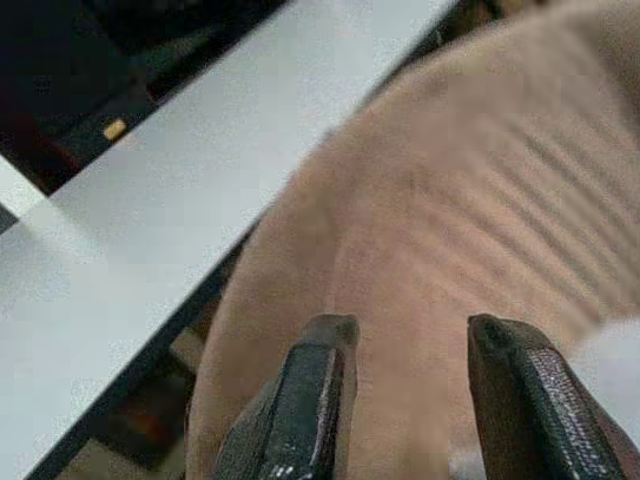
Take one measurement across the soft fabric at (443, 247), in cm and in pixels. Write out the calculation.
True span ≈ 25.8 cm
Endpoints: (307, 160), (580, 336)
Span in pixels = sqrt((580 - 307)^2 + (336 - 160)^2) = 325 px
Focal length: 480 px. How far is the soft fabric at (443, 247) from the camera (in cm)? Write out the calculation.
Distance = focal length * true span / span in pixels = 480 * 25.8 / 325 = 38.1 cm
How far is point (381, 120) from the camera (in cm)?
40.7
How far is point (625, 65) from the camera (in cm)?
46.0
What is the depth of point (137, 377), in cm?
34.9
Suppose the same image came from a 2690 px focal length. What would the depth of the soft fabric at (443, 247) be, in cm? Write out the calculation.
Distance = focal length * true span / span in pixels = 2690 * 25.8 / 325 = 213.5 cm
